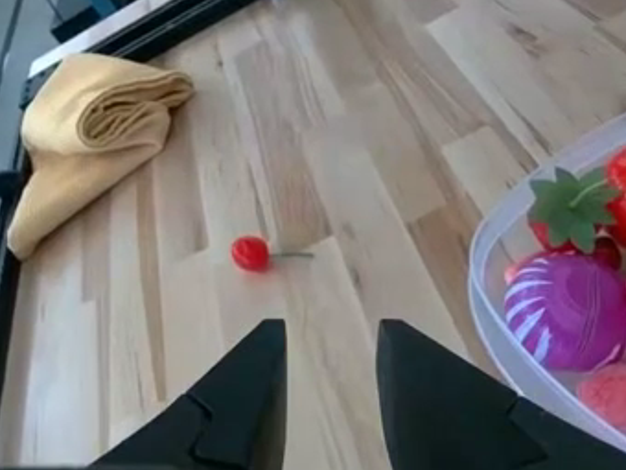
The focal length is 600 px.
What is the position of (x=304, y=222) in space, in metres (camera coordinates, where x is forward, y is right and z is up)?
(0.408, -0.006, 0.009)

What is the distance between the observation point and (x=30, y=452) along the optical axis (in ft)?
1.236

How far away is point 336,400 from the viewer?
12.35 inches

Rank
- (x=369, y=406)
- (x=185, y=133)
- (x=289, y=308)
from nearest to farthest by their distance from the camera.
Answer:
(x=369, y=406)
(x=289, y=308)
(x=185, y=133)

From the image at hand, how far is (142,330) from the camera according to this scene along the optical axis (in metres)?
0.404

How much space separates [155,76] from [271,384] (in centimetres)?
52.2

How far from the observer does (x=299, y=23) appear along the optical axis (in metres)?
0.582

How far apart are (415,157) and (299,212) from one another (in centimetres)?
8.7

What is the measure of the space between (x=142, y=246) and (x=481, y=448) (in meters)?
0.428

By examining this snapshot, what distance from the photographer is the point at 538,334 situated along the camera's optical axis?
0.241 metres

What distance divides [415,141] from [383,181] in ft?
0.127

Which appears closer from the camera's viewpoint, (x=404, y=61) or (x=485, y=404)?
(x=485, y=404)

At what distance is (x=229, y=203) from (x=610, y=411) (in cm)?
29.8

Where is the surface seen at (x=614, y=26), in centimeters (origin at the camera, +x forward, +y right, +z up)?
(40.7, 20.0, 13.9)

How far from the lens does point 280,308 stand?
0.369m

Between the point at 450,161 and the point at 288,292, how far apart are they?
134 millimetres

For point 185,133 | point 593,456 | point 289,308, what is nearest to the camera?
point 593,456

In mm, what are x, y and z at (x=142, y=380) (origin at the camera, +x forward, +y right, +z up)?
(377, -110, -93)

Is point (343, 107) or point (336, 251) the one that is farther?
point (343, 107)

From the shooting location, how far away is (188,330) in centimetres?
38.7

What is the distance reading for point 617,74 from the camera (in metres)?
0.378

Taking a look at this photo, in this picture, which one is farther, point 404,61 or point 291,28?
point 291,28

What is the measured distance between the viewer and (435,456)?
78 millimetres
